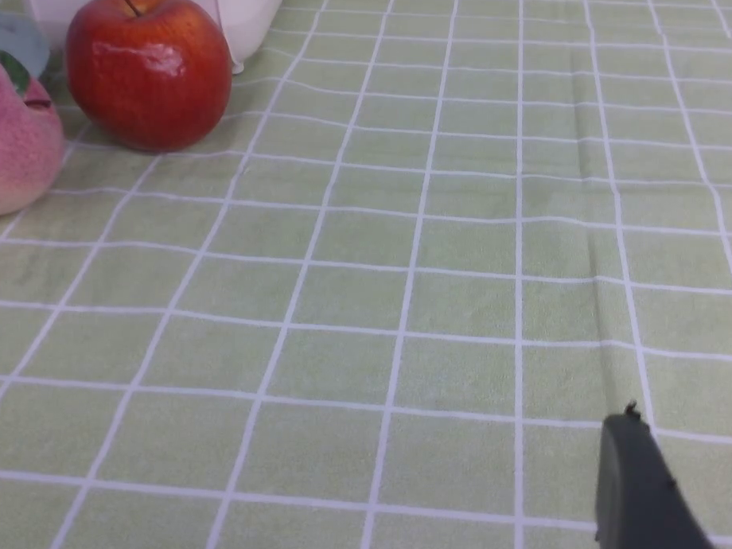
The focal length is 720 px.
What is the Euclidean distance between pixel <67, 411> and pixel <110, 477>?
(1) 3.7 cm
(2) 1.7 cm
1
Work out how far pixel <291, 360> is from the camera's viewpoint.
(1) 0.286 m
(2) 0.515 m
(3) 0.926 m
1
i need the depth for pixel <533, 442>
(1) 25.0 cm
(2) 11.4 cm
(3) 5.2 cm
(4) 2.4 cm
1
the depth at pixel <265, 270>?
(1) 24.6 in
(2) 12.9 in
2
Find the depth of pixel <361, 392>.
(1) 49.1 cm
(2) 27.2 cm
2
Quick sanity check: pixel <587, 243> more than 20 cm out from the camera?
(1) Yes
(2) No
1
